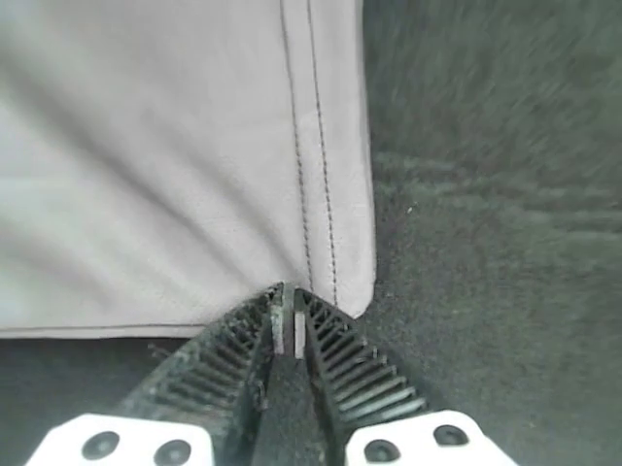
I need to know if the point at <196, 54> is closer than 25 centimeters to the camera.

yes

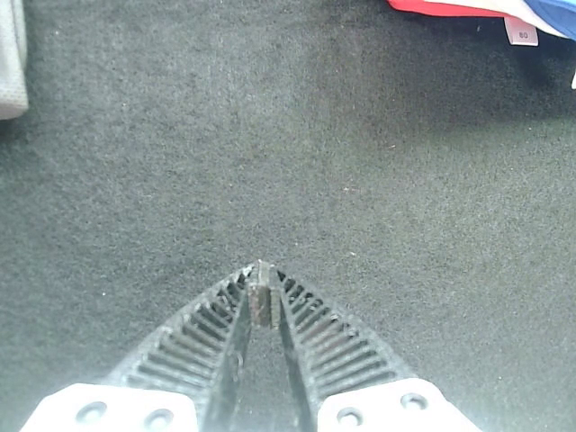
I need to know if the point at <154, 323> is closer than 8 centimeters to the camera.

no

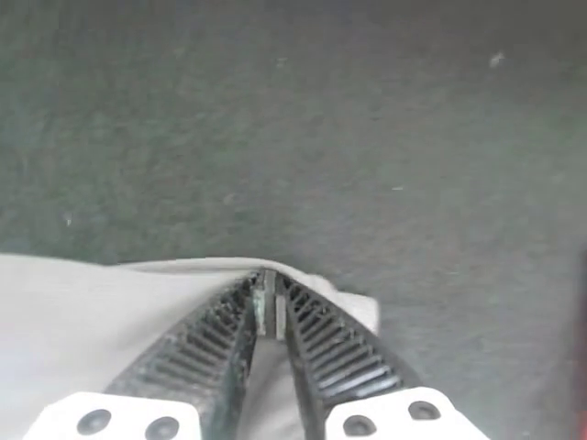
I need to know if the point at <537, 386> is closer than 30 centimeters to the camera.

yes

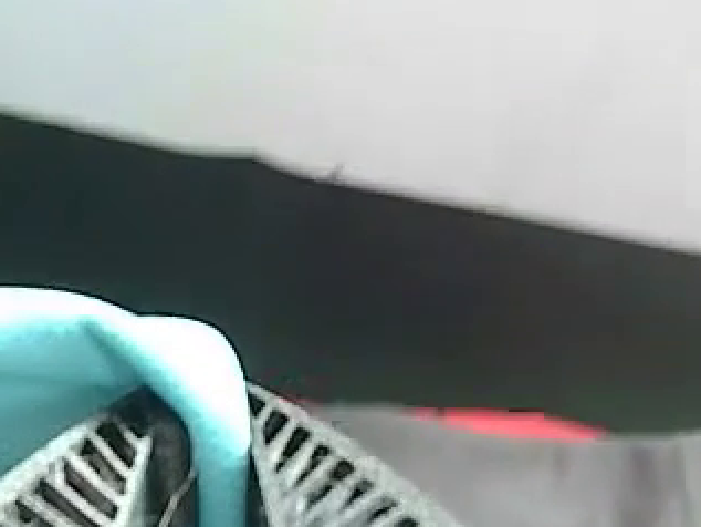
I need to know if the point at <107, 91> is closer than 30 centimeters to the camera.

no

